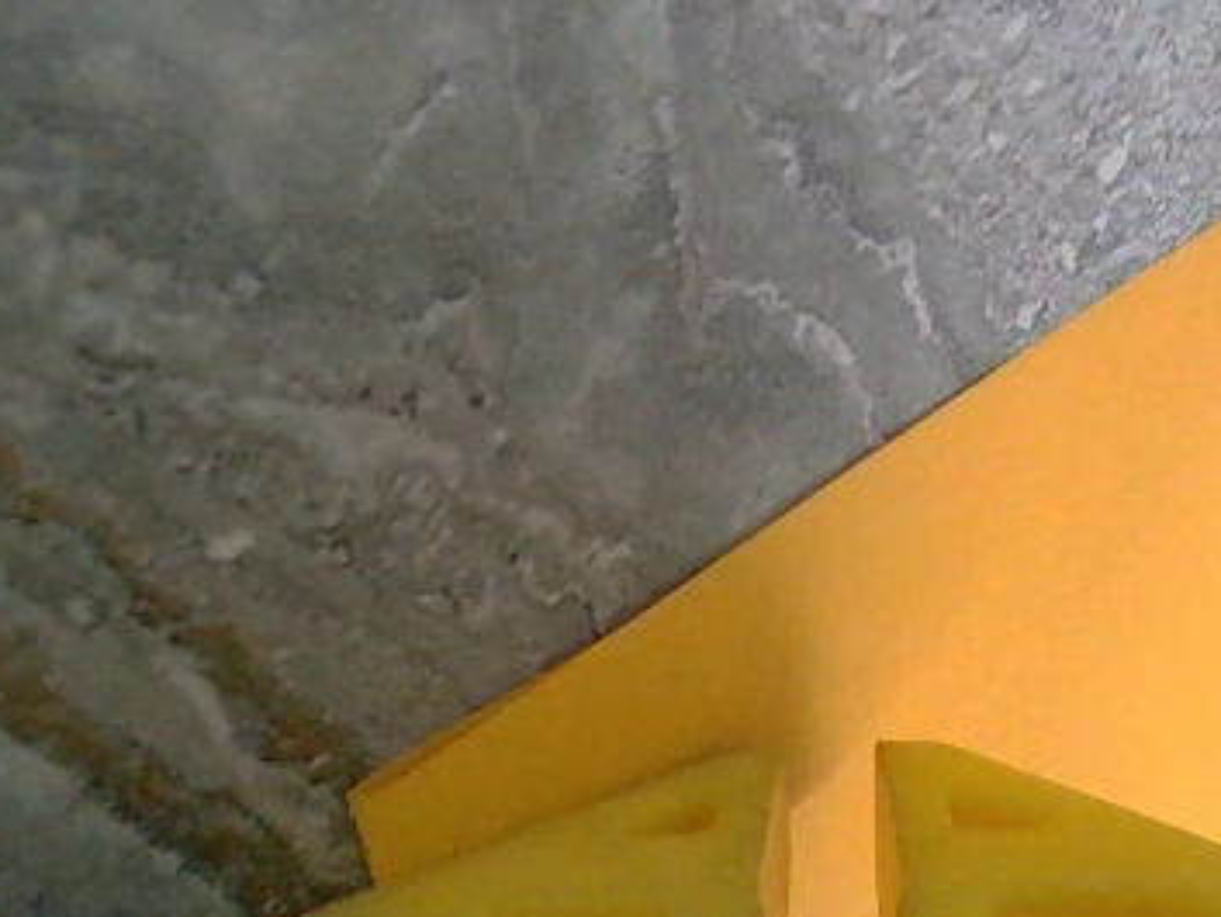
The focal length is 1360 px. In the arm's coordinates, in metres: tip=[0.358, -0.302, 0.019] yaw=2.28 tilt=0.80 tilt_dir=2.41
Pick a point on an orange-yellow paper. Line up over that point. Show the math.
Orange-yellow paper: pixel (1029, 583)
Going straight down, the gripper lands at: (786, 793)
Gap right in the image ≈ 0.029 m
Gap up in the image ≈ 0.004 m
Image right, in the arm's axes = (cos(yaw), sin(yaw)) = (cos(2.28), sin(2.28)) = (-0.651, 0.759)
Image up, in the arm's axes = (-sin(yaw), cos(yaw)) = (-0.759, -0.651)
Move = gap right × image right + gap up × image up = 0.029 × (-0.651, 0.759) + 0.004 × (-0.759, -0.651) = (-0.022, 0.019) m
Target = tip + move = (0.358, -0.302) + (-0.022, 0.019) = (0.336, -0.283) m
Length of the move = √((-0.022)² + 0.019²) = 0.029 m
Lined up before the move (within 0.02 m)? 0.029 ≥ 0.02, so no
